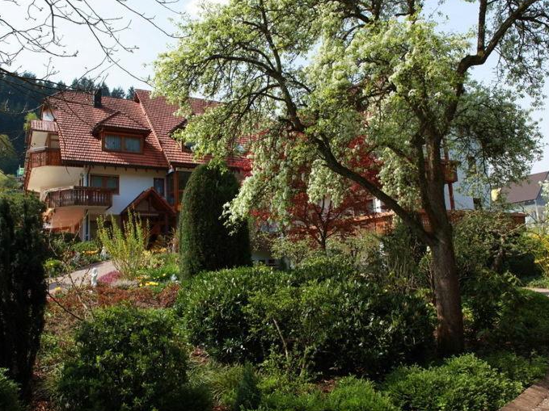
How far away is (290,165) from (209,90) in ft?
5.78

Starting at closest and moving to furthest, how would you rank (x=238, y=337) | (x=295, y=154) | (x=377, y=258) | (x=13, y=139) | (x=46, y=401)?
(x=13, y=139)
(x=46, y=401)
(x=238, y=337)
(x=295, y=154)
(x=377, y=258)

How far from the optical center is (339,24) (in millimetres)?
6962

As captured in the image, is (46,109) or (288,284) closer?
(46,109)

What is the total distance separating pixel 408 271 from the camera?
8427 mm

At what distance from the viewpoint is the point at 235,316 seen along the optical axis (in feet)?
19.7

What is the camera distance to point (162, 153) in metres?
25.9

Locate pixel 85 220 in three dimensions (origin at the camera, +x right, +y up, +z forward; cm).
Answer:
(-1035, -84, 2452)

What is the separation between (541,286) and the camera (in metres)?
15.2

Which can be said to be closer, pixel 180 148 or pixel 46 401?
pixel 46 401

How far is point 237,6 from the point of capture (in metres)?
6.25

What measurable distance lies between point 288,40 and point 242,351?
469 cm

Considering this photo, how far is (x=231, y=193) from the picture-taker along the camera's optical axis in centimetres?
947

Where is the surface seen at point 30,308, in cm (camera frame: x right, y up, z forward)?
(-244, -103, 445)

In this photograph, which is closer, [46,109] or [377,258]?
[46,109]

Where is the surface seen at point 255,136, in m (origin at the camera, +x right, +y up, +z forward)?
(-0.35, 1.30, 8.49)

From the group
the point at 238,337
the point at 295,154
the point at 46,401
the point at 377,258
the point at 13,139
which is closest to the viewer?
the point at 13,139

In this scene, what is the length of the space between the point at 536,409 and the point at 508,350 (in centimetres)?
168

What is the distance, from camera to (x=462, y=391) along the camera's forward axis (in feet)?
15.4

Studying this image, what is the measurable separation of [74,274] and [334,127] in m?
12.4

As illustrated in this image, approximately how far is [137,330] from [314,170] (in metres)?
4.59

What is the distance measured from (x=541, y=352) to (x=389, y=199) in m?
2.92

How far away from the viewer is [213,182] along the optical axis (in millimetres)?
9428
